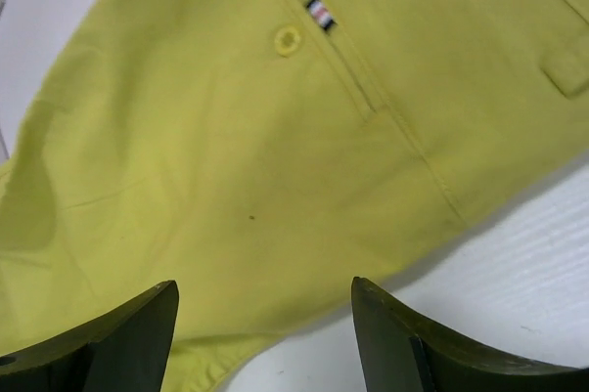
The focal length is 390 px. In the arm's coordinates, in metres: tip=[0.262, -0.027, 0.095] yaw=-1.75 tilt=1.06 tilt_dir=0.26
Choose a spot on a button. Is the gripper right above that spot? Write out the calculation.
Button: at (288, 41)
Going straight down, the gripper lands at: (340, 278)
Error right in the image ~ -0.020 m
Error up in the image ~ 0.124 m
Image right, in the arm's axes = (cos(yaw), sin(yaw)) = (cos(-1.75), sin(-1.75)) = (-0.178, -0.984)
Image up, in the arm's axes = (-sin(yaw), cos(yaw)) = (0.984, -0.178)
Move = error right * image right + error up * image up = -0.020 * (-0.178, -0.984) + 0.124 * (0.984, -0.178) = (0.126, -0.002) m
Target = tip + move = (0.262, -0.027) + (0.126, -0.002) = (0.388, -0.029) m
Distance to move = sqrt(0.126**2 + (-0.002)**2) = 0.126 m
Lined up (within 0.02 m)? 0.126 >= 0.02, so no
